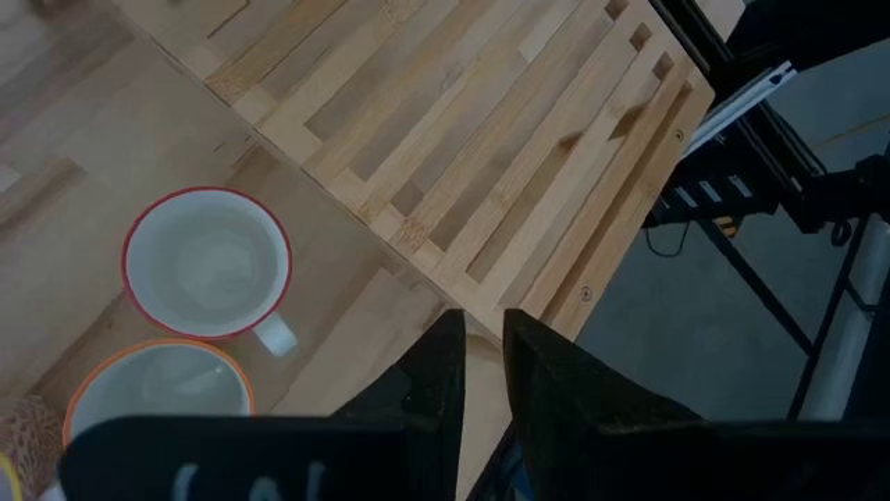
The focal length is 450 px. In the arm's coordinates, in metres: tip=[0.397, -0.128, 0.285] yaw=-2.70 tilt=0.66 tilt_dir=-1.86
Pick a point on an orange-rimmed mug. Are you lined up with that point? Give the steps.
Orange-rimmed mug: at (171, 376)
Where the gripper would land if lowered straight down: (298, 319)
Error right in the image ≈ -0.086 m
Error up in the image ≈ -0.040 m
Image right, in the arm's axes = (cos(yaw), sin(yaw)) = (cos(-2.70), sin(-2.70)) = (-0.904, -0.427)
Image up, in the arm's axes = (-sin(yaw), cos(yaw)) = (0.427, -0.904)
Move = error right · image right + error up · image up = -0.086 · (-0.904, -0.427) + (-0.040) · (0.427, -0.904) = (0.061, 0.073) m
Target = tip + move = (0.397, -0.128) + (0.061, 0.073) = (0.458, -0.055) m
Distance to move = √(0.061² + 0.073²) = 0.095 m
Lined up (within 0.02 m)? 0.095 ≥ 0.02, so no
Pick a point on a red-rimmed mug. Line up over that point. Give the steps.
Red-rimmed mug: at (205, 263)
Where the gripper would land if lowered straight down: (298, 319)
Error right in the image ≈ -0.069 m
Error up in the image ≈ 0.041 m
Image right, in the arm's axes = (cos(yaw), sin(yaw)) = (cos(-2.70), sin(-2.70)) = (-0.904, -0.427)
Image up, in the arm's axes = (-sin(yaw), cos(yaw)) = (0.427, -0.904)
Move = error right · image right + error up · image up = -0.069 · (-0.904, -0.427) + 0.041 · (0.427, -0.904) = (0.080, -0.008) m
Target = tip + move = (0.397, -0.128) + (0.080, -0.008) = (0.477, -0.136) m
Distance to move = √(0.080² + (-0.008)²) = 0.080 m
Lined up before the move (within 0.02 m)? 0.080 ≥ 0.02, so no
